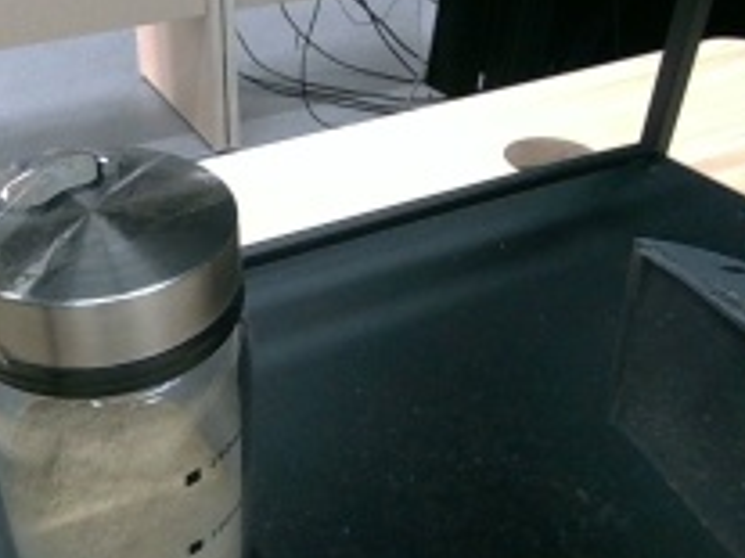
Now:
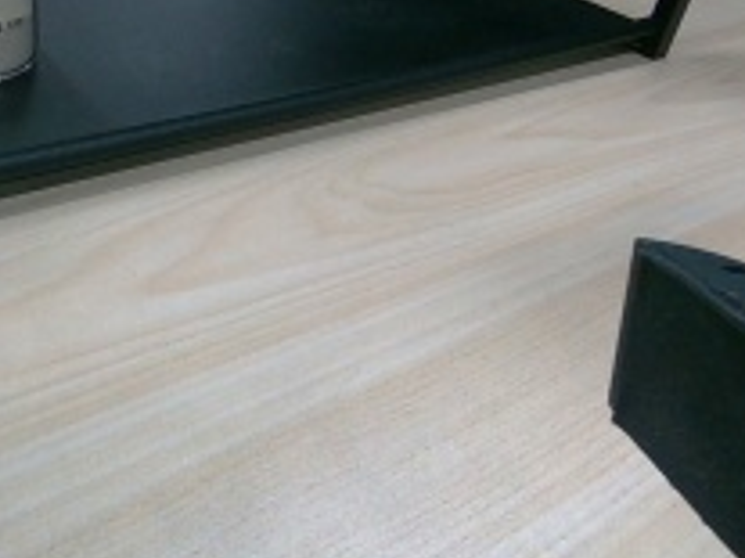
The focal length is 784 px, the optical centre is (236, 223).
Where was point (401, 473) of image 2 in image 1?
out of view
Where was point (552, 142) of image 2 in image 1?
out of view
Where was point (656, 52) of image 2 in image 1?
out of view
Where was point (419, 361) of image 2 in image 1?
out of view
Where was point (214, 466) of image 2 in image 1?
out of view
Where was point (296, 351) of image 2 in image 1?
out of view
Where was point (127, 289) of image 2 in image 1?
out of view
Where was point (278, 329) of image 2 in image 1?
out of view
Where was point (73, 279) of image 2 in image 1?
out of view
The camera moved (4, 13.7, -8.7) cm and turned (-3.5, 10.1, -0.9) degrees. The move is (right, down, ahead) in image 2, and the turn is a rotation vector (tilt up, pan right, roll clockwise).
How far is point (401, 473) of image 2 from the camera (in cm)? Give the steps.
In image 1: out of view, so can't triangulate
Depth by eye ≈ 16.2 cm
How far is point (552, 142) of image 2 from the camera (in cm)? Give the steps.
In image 1: out of view, so can't triangulate
Depth by eye ≈ 28.7 cm
